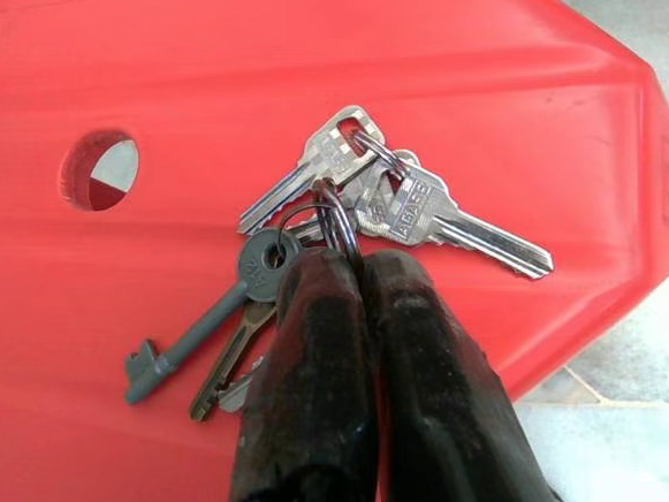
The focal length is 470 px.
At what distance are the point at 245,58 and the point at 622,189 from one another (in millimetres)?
115

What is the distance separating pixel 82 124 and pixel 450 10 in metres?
0.131

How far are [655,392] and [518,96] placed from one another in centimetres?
48.8

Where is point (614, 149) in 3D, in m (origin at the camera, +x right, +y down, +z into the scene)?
(0.070, -0.025, 0.113)

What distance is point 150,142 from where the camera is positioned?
152 millimetres

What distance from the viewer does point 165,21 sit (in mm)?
161

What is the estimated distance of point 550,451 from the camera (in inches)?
19.40

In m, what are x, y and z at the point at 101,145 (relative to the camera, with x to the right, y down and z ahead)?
(-0.085, -0.038, 0.168)

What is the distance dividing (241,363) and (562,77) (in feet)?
0.375

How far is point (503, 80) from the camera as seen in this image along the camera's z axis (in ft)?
0.403

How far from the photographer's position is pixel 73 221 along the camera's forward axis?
154 mm

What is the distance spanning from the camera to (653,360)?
47.7 cm

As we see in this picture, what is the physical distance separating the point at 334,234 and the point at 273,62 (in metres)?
0.073

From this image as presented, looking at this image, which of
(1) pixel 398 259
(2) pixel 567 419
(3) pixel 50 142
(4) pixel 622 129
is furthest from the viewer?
(2) pixel 567 419

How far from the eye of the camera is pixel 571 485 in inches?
18.97

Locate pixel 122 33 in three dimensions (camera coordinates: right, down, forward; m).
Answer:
(-0.078, -0.080, 0.168)

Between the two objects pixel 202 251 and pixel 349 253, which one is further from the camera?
pixel 202 251

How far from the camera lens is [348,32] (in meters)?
0.138

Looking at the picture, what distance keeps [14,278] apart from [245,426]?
13.2cm

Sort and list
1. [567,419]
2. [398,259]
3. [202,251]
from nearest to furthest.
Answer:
[398,259] → [202,251] → [567,419]

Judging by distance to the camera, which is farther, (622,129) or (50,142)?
(50,142)

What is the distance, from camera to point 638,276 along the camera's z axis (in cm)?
10.5

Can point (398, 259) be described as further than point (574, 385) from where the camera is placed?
No
